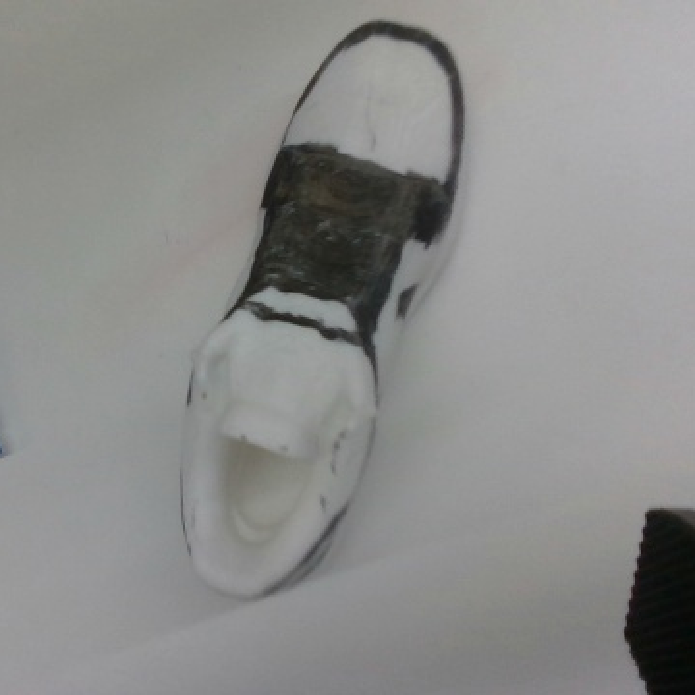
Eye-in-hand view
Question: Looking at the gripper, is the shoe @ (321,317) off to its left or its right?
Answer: right

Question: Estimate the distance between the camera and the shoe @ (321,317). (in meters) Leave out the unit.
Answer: 0.21

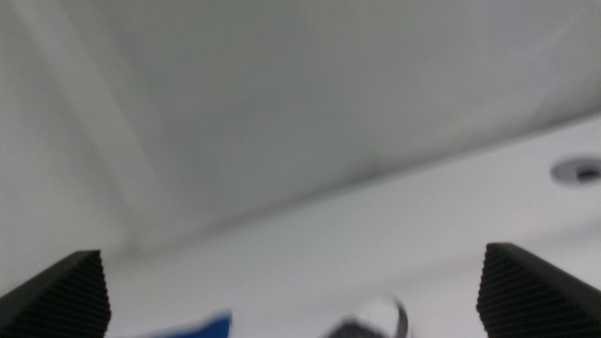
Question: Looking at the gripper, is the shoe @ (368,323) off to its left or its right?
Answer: right

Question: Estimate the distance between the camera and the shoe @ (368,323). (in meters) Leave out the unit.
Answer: 0.35

